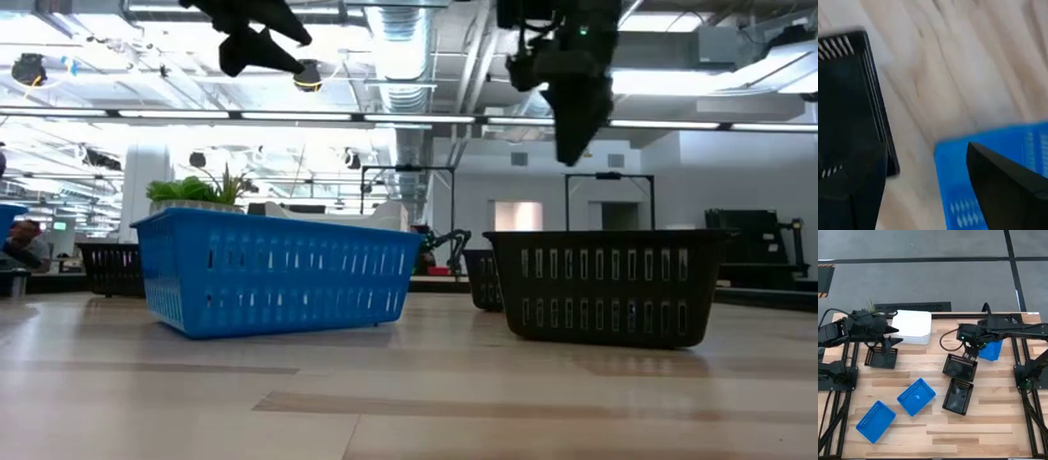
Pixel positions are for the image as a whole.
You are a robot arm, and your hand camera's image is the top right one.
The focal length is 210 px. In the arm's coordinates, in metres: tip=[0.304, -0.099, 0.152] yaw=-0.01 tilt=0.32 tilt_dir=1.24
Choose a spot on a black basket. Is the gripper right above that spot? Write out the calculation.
Black basket: at (820, 101)
Going straight down, the gripper lands at: (906, 122)
Offset right in the image ≈ -0.107 m
Offset up in the image ≈ 0.026 m
Image right, in the arm's axes = (cos(yaw), sin(yaw)) = (cos(-0.01), sin(-0.01)) = (1.000, -0.010)
Image up, in the arm's axes = (-sin(yaw), cos(yaw)) = (0.010, 1.000)
Move = offset right * image right + offset up * image up = -0.107 * (1.000, -0.010) + 0.026 * (0.010, 1.000) = (-0.107, 0.027) m
Goal = tip + move = (0.304, -0.099) + (-0.107, 0.027) = (0.197, -0.072) m
Distance to move = sqrt((-0.107)^2 + 0.027^2) = 0.110 m
Lined up (within 0.02 m)? 0.110 >= 0.02, so no
